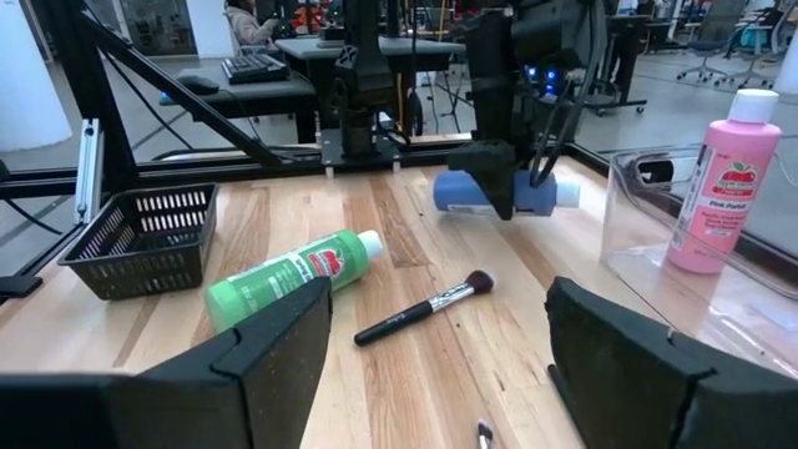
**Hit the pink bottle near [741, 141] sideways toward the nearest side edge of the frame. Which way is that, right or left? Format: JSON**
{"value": "right"}

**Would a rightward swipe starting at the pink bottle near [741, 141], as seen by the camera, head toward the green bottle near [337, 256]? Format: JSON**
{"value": "no"}

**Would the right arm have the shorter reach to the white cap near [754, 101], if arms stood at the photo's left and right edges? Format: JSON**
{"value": "yes"}

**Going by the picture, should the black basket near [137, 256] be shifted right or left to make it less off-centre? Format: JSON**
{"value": "right"}

